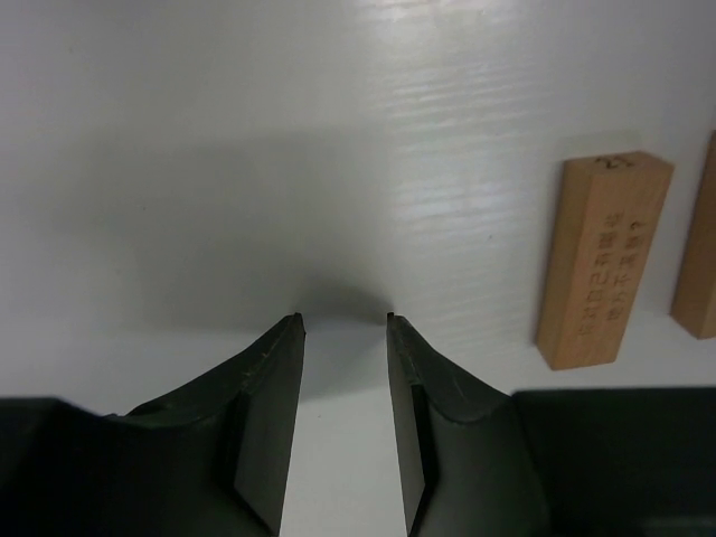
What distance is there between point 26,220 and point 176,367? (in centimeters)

It's about 6.5 cm.

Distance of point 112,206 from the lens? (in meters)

Its depth is about 0.122 m.

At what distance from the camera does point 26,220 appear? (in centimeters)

The depth is 12.1 cm.

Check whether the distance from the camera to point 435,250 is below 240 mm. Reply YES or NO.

YES

